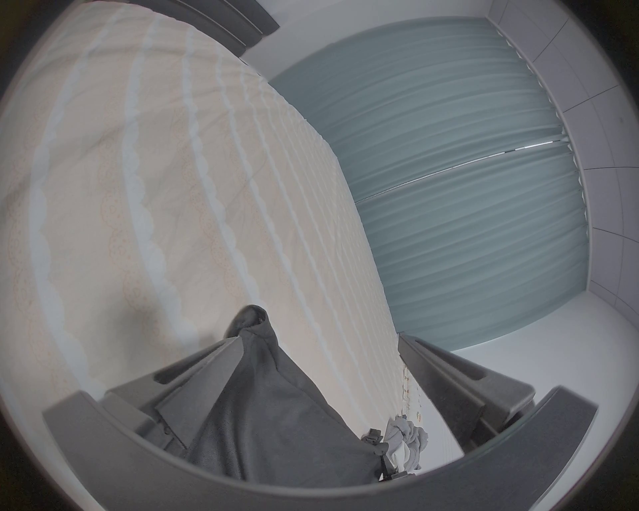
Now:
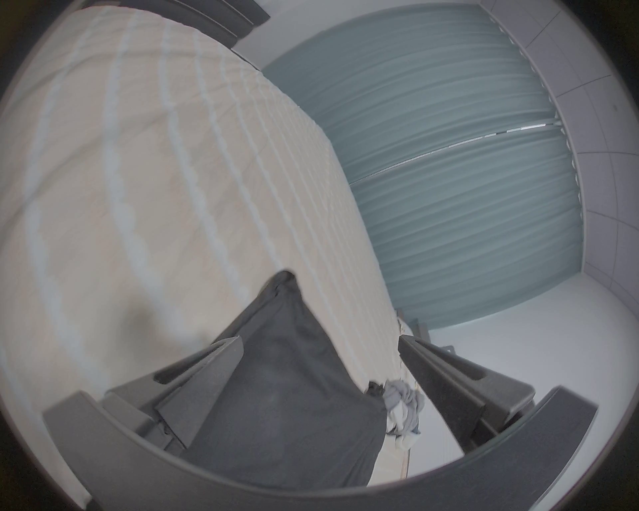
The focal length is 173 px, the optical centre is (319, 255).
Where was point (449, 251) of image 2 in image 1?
[456, 274]
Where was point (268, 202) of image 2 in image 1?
[262, 244]
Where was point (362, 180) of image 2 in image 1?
[367, 199]
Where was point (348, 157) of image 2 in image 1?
[354, 175]
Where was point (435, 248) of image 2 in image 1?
[441, 270]
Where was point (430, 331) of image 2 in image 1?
hidden
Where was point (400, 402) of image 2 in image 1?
[403, 444]
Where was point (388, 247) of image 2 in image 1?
[392, 268]
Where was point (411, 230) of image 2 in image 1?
[417, 252]
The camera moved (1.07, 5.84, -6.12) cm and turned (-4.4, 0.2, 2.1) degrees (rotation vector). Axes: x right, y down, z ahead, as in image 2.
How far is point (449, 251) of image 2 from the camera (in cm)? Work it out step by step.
Match in image 1: (456, 274)
Lens distortion: too large to triangulate
Estimated depth ≈ 127.5 cm
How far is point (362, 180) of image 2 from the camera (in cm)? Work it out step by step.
Match in image 1: (367, 199)
Lens distortion: small
Without the rotation = (367, 199) rotated by (4.4, -0.2, -2.1) degrees = (365, 182)
Disparity in x = 365 - 362 = 3 px, too small to triangulate
Estimated depth ≈ 134.7 cm
